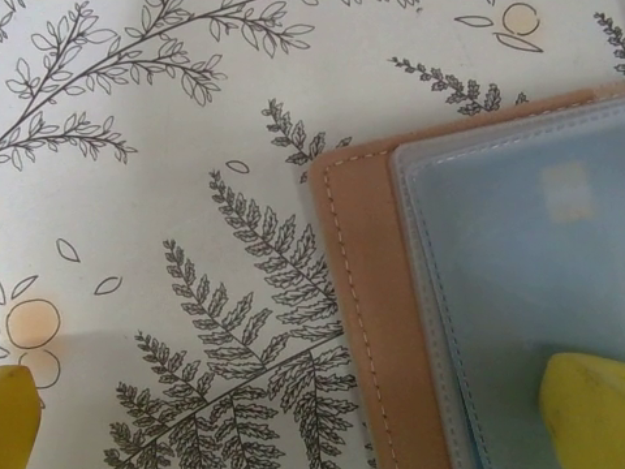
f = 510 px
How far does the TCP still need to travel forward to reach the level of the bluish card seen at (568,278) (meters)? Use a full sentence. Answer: Looking down the gripper's axis, the fingertips are behind the bluish card seen at (568,278) by 0.011 meters.
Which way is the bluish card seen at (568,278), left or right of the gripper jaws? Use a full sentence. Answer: The lateral correction needed for the bluish card seen at (568,278) is to the right.
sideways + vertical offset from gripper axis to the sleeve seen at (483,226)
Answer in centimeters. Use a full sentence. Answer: In gripper coordinates, pointing the fingers straight at the sleeve seen at (483,226) calls for a shift of 3.7 centimeters right and 2.5 centimeters up.
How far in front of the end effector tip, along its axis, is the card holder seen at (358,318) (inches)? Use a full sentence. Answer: Counting only the direction the gripper points, the card holder seen at (358,318) is ahead of the jaw tips by 0.6 inches.
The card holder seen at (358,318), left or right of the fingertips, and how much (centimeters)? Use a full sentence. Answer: To line the gripper up with the card holder seen at (358,318), it needs to move 1.5 centimeters right.
